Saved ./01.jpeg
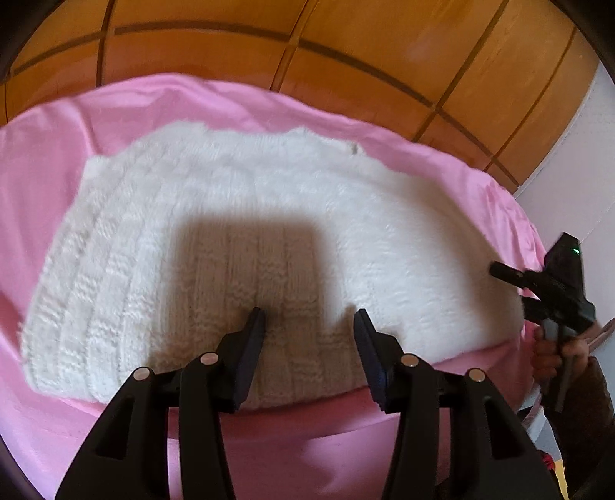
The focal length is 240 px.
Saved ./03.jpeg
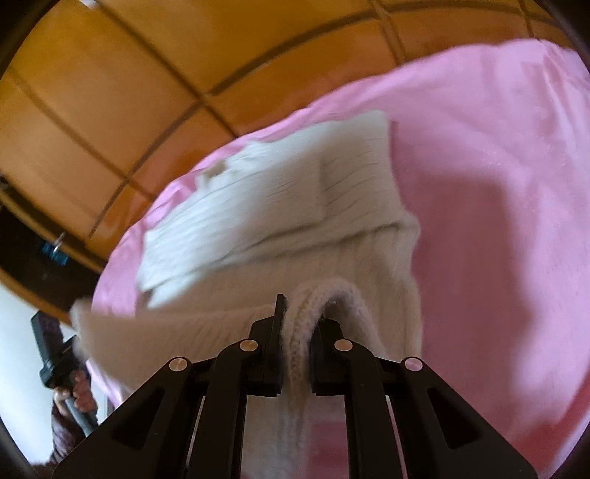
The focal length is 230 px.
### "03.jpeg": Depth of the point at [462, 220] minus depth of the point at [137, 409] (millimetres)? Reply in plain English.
The extra depth of the point at [462, 220] over the point at [137, 409] is 114 mm.

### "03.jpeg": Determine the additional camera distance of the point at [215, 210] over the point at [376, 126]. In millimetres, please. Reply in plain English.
Along the viewing axis, the point at [215, 210] lies beyond the point at [376, 126] by 73 mm.

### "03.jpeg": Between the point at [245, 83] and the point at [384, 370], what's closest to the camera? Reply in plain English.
Of the point at [245, 83] and the point at [384, 370], the camera is closer to the point at [384, 370].

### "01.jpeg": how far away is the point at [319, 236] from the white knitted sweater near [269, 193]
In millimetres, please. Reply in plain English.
The Euclidean distance from the white knitted sweater near [269, 193] to the point at [319, 236] measures 55 mm.

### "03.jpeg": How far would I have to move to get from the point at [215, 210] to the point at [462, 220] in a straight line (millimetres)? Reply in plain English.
The Euclidean distance from the point at [215, 210] to the point at [462, 220] measures 302 mm.

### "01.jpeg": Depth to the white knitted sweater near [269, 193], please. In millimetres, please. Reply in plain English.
The range from the camera to the white knitted sweater near [269, 193] is 182 mm.

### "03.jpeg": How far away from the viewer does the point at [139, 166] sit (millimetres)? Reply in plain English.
The point at [139, 166] has a depth from the camera of 503 mm.

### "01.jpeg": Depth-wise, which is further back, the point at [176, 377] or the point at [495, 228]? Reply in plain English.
Between the point at [495, 228] and the point at [176, 377], the one that lies farther from the camera is the point at [495, 228].

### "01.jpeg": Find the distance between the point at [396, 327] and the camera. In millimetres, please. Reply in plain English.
The camera is separated from the point at [396, 327] by 142 mm.

